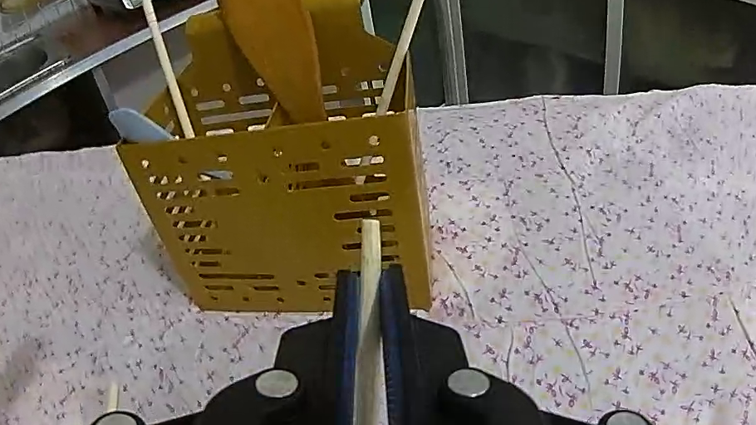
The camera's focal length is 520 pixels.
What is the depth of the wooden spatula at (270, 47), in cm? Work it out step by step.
True size ≈ 4.0 cm
Opposite edges: (245, 56), (313, 34)
Size in pixels = √((313 - 245)² + (56 - 34)²) = 71 px
Depth = focal length × true size / size in pixels = 520 × 4.0 / 71 = 29.3 cm
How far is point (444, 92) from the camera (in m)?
1.559
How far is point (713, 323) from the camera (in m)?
0.227
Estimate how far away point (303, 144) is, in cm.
23.3
